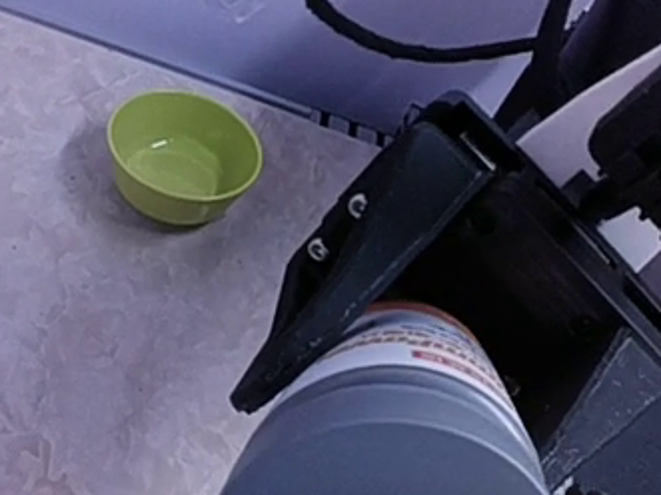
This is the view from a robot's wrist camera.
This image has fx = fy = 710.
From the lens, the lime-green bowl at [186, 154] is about 52.6 cm away.
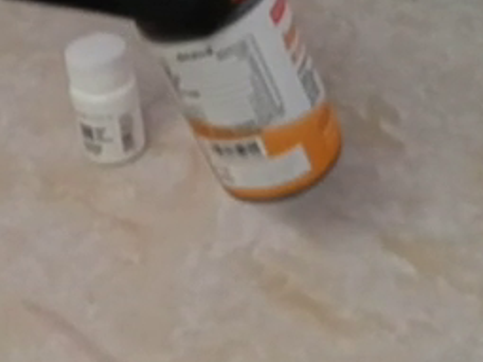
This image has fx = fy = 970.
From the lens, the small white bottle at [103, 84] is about 44.4 cm away.
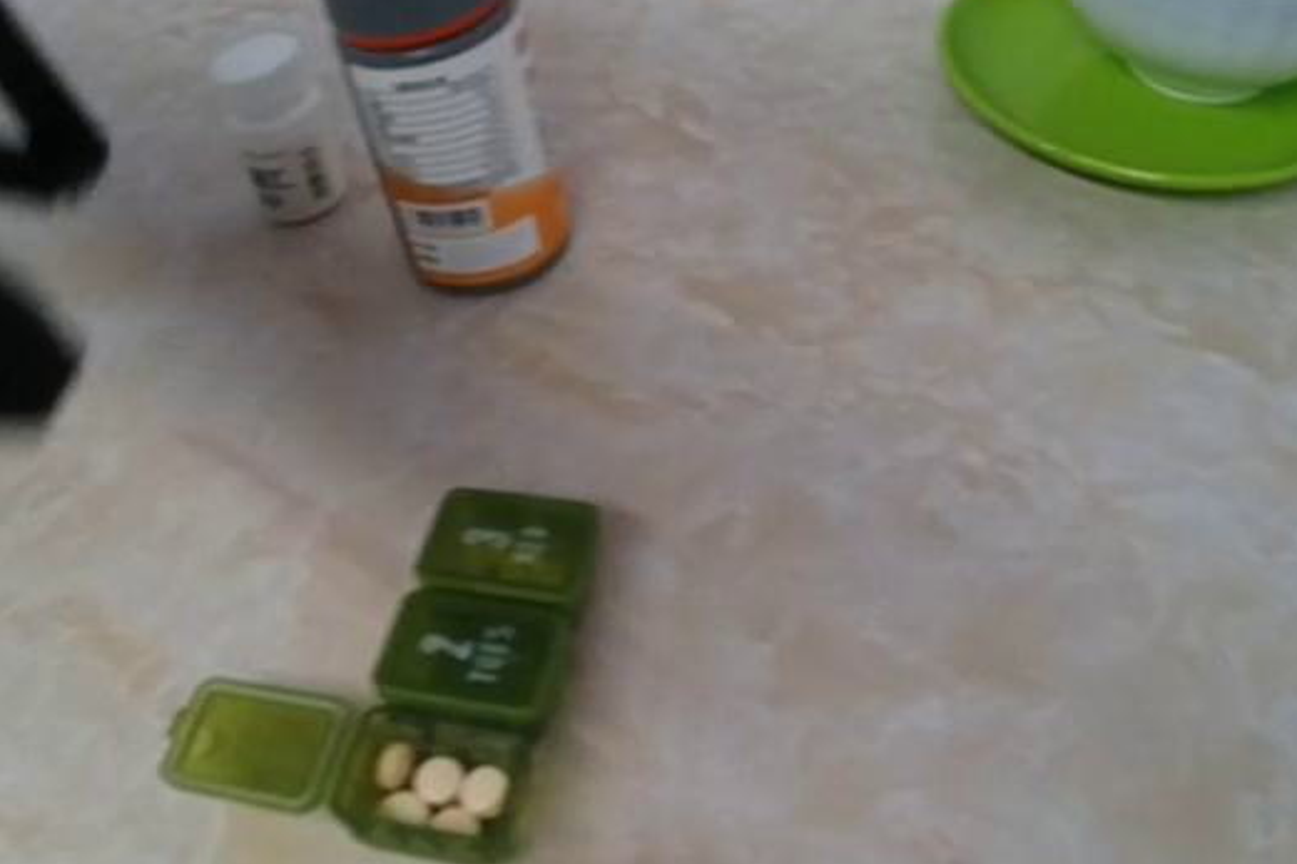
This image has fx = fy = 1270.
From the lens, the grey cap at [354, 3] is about 30.7 cm away.
